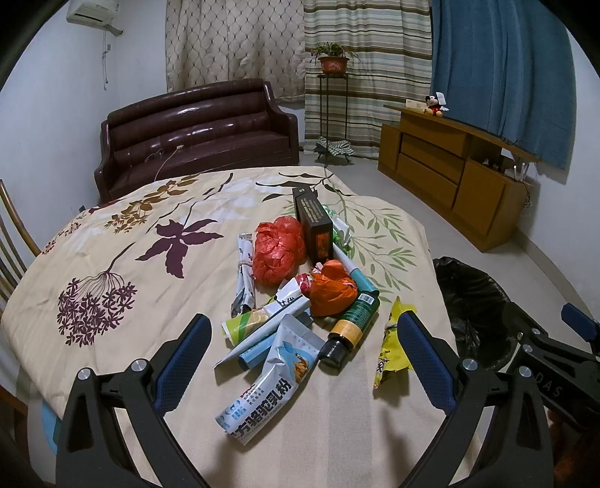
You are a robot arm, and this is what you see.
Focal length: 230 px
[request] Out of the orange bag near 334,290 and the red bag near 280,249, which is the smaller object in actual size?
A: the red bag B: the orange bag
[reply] B
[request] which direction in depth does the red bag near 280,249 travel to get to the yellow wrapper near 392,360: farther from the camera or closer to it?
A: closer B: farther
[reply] A
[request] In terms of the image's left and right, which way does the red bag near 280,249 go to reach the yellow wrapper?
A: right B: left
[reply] A
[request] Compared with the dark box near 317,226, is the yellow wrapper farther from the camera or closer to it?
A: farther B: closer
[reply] B
